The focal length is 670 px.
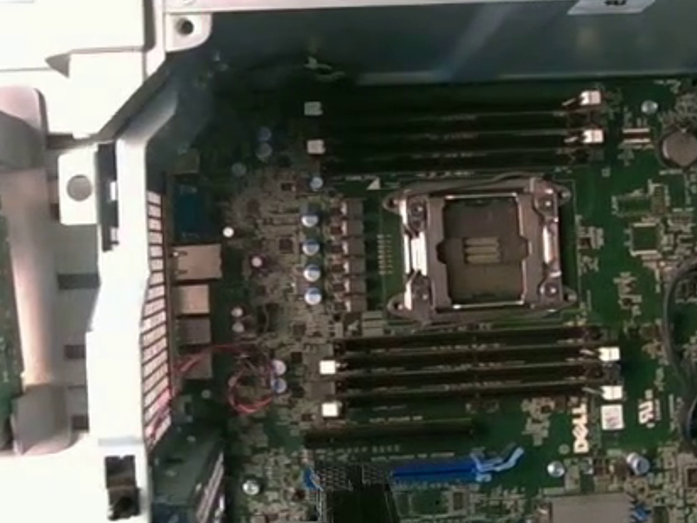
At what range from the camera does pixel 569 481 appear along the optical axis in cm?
37.2

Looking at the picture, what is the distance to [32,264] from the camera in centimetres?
36.7

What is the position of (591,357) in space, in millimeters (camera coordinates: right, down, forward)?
(130, 51, 364)

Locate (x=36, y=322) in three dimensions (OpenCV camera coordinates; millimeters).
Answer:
(-175, 34, 366)

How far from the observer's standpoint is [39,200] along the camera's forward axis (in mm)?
367

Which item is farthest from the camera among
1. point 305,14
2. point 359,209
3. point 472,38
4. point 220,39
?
point 359,209

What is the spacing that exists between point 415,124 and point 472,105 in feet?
0.109

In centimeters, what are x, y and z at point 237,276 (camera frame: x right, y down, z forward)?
(-6.0, 0.8, 35.8)

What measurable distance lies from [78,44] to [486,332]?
0.250 m

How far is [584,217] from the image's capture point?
37.0cm

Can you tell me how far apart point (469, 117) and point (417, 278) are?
0.302 feet

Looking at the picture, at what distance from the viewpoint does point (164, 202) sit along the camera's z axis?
32.4 centimetres

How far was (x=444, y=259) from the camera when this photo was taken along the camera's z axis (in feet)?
1.189

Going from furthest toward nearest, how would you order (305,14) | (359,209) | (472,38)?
(359,209)
(472,38)
(305,14)

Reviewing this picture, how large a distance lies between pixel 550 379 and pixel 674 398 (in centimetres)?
7.1

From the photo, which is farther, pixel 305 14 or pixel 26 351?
pixel 26 351

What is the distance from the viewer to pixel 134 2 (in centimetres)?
20.6

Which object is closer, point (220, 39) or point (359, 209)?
point (220, 39)

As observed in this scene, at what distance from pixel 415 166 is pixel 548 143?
74mm

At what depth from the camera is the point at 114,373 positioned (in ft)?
0.682

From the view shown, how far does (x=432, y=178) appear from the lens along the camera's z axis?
363 mm

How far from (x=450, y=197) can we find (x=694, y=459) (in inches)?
7.77

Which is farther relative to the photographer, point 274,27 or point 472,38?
point 472,38
